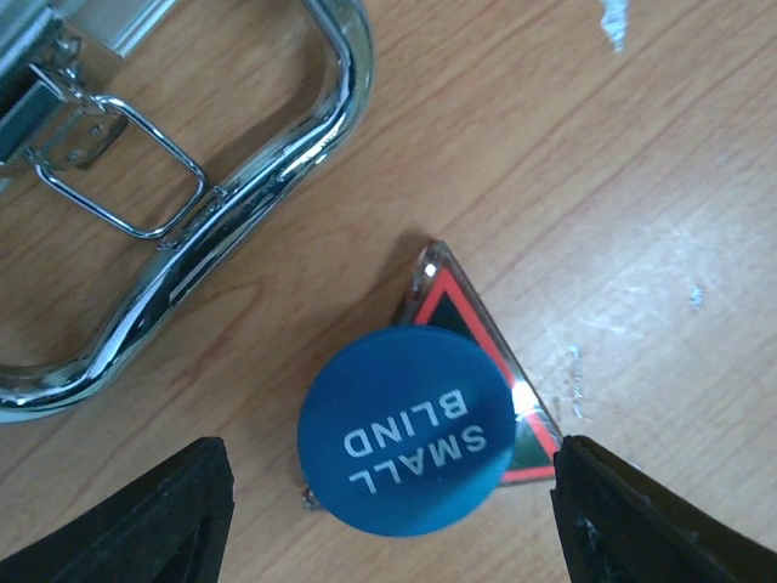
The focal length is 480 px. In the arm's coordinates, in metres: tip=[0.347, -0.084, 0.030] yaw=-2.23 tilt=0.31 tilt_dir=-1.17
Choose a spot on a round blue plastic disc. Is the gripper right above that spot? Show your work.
Round blue plastic disc: at (406, 436)
Going straight down, the gripper lands at: (386, 451)
Error right in the picture ≈ 0.004 m
Error up in the picture ≈ 0.003 m
Picture right, in the arm's axes = (cos(yaw), sin(yaw)) = (cos(-2.23), sin(-2.23)) = (-0.612, -0.790)
Picture up, in the arm's axes = (-sin(yaw), cos(yaw)) = (0.790, -0.612)
Move = error right · picture right + error up · picture up = 0.004 · (-0.612, -0.790) + 0.003 · (0.790, -0.612) = (0.000, -0.005) m
New position = tip + move = (0.347, -0.084) + (0.000, -0.005) = (0.347, -0.089) m
Length of the move = √(0.000² + (-0.005)²) = 0.005 m
Lined up (within 0.02 m)? 0.005 < 0.02, so yes
